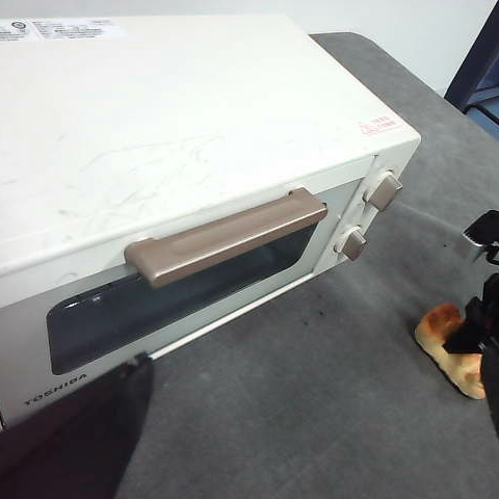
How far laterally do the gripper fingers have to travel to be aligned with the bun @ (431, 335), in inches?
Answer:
4.8 inches to the right
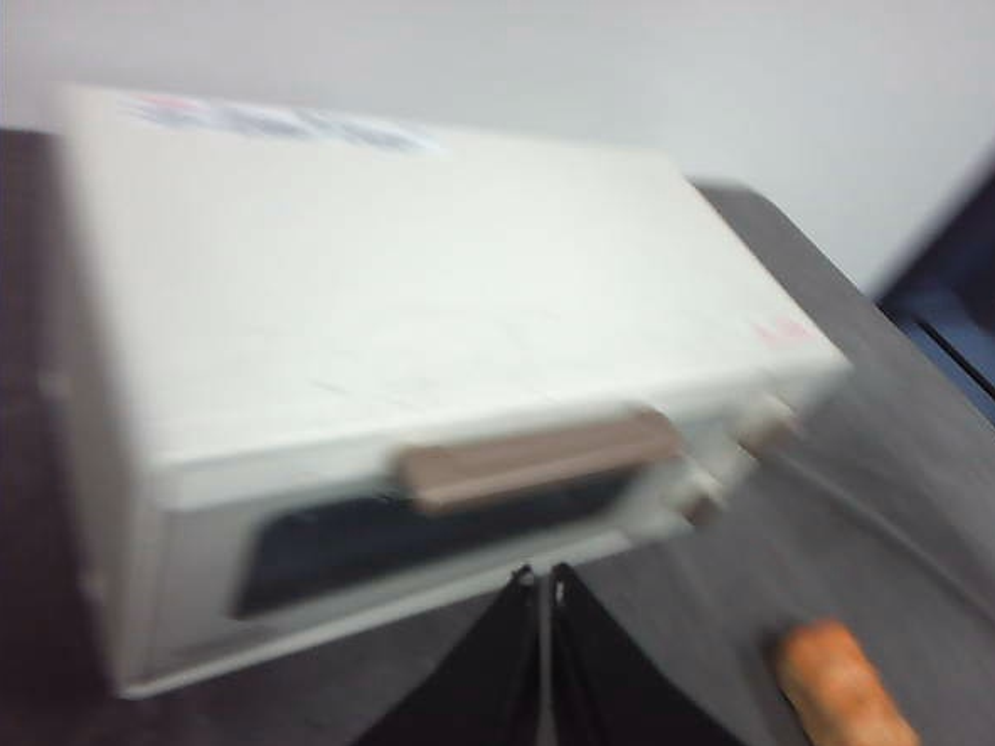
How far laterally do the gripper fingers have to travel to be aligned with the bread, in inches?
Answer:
7.5 inches to the right
